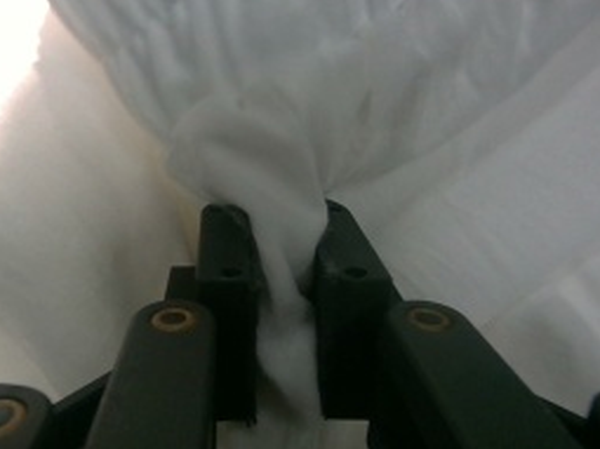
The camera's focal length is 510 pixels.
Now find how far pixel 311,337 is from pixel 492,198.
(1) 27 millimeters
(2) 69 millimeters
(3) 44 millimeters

(2)

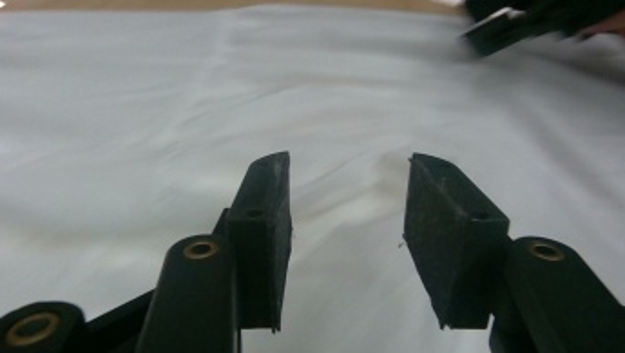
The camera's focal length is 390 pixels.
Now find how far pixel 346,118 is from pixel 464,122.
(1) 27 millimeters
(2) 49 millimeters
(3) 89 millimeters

(3)

